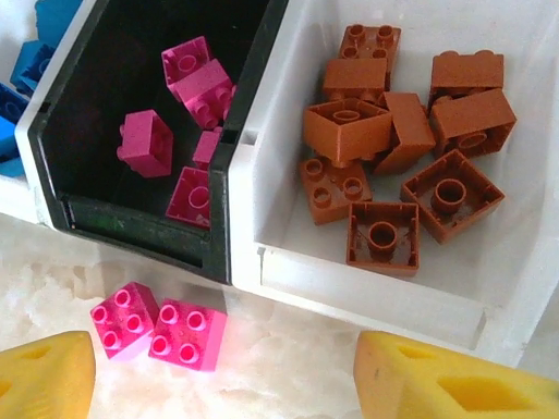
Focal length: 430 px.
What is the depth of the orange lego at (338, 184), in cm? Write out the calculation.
Real size ≈ 3.1 cm
Opposite edges: (306, 194), (365, 177)
Apparent size = sqrt((365 - 306)^2 + (194 - 177)^2) = 61 px
Distance from the camera = focal length * real size / apparent size = 430 * 3.1 / 61 = 21.9 cm
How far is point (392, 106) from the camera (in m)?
0.211
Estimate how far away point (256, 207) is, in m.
0.189
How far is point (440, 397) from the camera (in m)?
0.063
